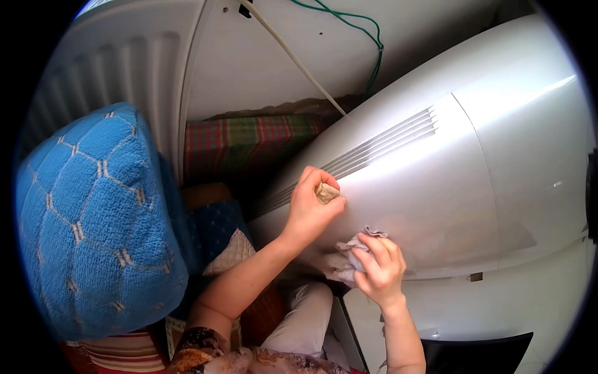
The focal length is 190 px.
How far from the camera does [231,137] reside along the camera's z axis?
0.428 meters

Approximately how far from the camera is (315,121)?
2.019 feet

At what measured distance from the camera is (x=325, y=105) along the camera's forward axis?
61.9cm

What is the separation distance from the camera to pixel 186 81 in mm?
275

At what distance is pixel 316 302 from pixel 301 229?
385 mm

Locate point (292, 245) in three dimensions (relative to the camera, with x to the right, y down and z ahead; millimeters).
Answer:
(-25, 72, 269)

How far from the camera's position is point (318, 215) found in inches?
10.69

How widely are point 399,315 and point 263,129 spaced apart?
54.8cm

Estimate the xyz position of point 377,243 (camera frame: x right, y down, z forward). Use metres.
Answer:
(0.114, 0.079, 0.300)

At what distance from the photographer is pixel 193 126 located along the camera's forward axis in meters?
0.360

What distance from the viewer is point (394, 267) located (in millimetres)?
291

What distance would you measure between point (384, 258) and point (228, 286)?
0.262 metres

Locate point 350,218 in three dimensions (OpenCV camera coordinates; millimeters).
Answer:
(74, 43, 344)

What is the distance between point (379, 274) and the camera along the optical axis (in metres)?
0.284

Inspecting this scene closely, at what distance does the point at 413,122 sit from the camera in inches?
9.19

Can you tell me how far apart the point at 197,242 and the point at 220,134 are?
264 mm

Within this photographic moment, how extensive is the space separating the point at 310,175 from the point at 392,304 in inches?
11.01

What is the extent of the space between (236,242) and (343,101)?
587 millimetres
